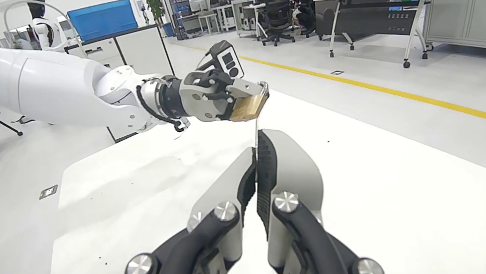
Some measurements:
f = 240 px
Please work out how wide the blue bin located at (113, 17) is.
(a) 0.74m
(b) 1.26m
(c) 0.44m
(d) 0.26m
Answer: (d)
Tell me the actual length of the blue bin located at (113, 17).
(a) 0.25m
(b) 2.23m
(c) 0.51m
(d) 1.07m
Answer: (c)
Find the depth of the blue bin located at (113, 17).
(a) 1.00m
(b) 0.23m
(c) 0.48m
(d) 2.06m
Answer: (d)
